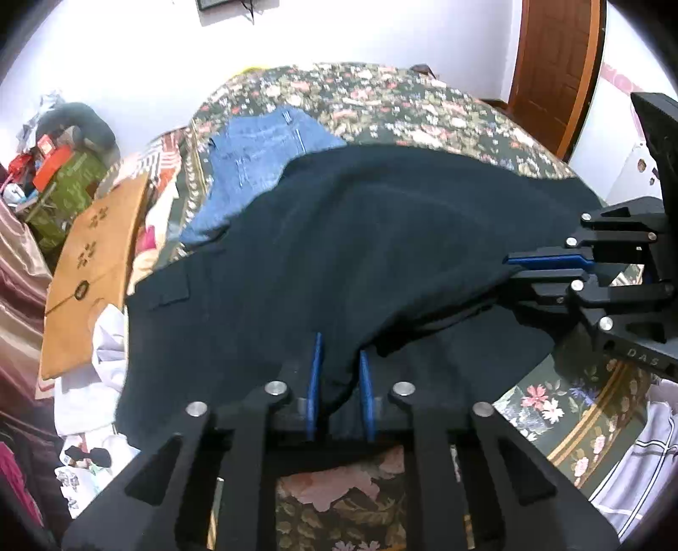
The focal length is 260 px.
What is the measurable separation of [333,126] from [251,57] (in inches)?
48.02

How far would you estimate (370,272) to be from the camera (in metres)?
0.136

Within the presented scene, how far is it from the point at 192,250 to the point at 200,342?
0.183 metres

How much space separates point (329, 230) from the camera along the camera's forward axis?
0.160 meters

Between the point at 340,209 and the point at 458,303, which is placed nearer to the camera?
the point at 458,303

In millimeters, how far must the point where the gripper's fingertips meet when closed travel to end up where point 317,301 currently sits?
24

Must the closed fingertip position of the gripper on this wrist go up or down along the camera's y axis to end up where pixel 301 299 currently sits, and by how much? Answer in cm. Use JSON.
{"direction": "up", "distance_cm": 2.1}

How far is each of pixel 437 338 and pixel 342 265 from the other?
64 millimetres

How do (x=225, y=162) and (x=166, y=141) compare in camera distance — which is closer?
(x=225, y=162)

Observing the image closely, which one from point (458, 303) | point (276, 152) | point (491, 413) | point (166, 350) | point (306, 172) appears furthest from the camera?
point (276, 152)

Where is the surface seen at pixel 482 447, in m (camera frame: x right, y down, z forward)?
(0.037, 0.046, 0.049)

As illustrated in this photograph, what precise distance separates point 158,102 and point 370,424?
167.9cm

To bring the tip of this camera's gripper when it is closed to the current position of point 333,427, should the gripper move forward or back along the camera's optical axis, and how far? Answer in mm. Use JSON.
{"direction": "back", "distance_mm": 31}

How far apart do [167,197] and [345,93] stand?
47.8 centimetres

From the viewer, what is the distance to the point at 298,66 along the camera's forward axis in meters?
0.584

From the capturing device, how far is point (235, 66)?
3.284ft

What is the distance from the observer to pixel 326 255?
0.149m

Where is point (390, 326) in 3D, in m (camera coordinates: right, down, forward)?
(0.022, 0.023, 0.113)

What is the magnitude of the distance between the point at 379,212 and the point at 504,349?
11.1 centimetres

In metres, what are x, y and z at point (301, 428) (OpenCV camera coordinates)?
(-0.011, 0.045, 0.066)

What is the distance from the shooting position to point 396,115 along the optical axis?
413 mm

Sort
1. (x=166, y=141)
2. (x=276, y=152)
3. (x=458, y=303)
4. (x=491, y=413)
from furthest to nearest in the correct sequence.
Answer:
(x=166, y=141), (x=276, y=152), (x=458, y=303), (x=491, y=413)

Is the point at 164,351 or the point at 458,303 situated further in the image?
the point at 164,351

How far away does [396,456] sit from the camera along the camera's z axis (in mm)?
102

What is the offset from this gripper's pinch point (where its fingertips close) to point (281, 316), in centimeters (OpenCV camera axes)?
(-3.2, -1.1, 0.8)

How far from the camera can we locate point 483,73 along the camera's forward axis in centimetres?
145.0

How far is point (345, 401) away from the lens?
10.4 centimetres
